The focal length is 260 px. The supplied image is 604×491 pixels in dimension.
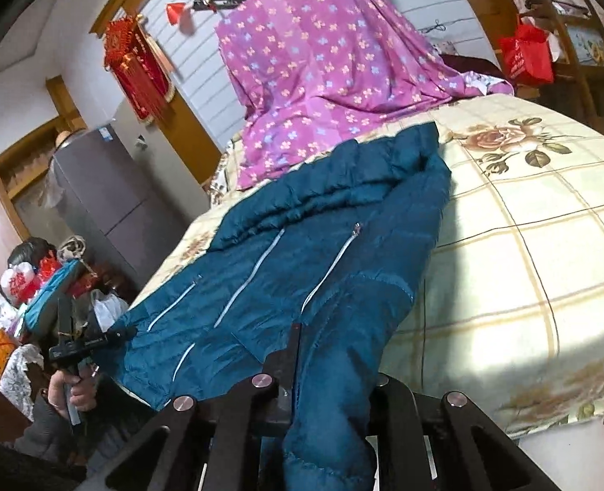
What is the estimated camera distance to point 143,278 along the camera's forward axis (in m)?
1.422

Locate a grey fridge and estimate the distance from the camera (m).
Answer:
(111,203), 1.318 m

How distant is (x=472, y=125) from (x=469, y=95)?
1.650ft

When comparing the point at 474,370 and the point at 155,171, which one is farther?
the point at 155,171

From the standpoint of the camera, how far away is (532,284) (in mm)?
141

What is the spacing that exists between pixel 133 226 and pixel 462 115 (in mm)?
1809

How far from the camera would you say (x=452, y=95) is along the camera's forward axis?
0.801 metres

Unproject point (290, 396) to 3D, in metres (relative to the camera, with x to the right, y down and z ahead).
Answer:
(-0.004, 0.048, 0.072)

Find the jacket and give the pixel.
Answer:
[310,261]

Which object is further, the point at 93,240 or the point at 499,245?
the point at 93,240

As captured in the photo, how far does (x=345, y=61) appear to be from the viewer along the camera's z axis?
95.7 cm

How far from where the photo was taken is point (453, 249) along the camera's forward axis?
22.2 centimetres

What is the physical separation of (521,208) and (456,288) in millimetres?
134

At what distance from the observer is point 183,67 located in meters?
1.272

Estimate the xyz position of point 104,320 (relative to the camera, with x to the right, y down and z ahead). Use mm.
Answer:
(-1121, 391, 1084)

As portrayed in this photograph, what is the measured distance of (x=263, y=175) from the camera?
107.5 cm

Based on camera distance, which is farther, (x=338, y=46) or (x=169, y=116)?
(x=169, y=116)

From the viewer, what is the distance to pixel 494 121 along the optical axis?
1.347 ft

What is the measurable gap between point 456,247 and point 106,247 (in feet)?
5.725
